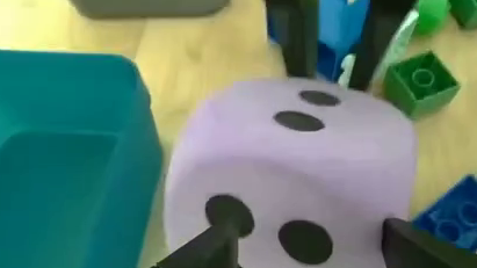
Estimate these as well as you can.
Relative to the gripper's fingertips, the more distant of the blue brick @ [468, 217] and the die @ [291, 165] is the blue brick.
best vertical move in the frame to get closer to the green brick @ [421, 86]: up
The horizontal direction the die @ [291, 165] must move in the image to reach the green brick @ [421, 86] is right.
toward the die @ [291, 165], the camera-relative depth direction for the green brick @ [421, 86]: closer
